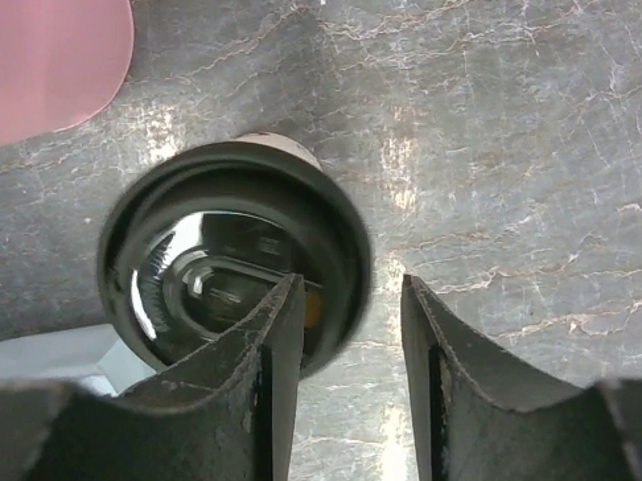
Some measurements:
Question: the camera and pixel (89, 119) more than 20 cm apart? Yes or no?
Answer: Yes.

Question: distance from camera to pixel (469, 64)?
Answer: Somewhere near 25.3 cm.

Question: Would pixel (466, 183) be more than 60 cm from the camera in this shot? Yes or no?
Answer: No.

Question: State how much farther from the camera pixel (305, 434) is than pixel (127, 292).
Answer: 17.0 cm farther.

Question: Give me the depth of pixel (168, 350).
Answer: 16.9 cm from the camera.

Question: I'd like the distance from the camera to pixel (321, 52).
Answer: That's 25.2 cm.

Question: Report the point-to-point distance between pixel (321, 52) and pixel (305, 434).
Answer: Best guess: 22.8 cm.

Question: Measure pixel (466, 183) to pixel (89, 119), straight line.
Answer: It comes to 19.8 cm.

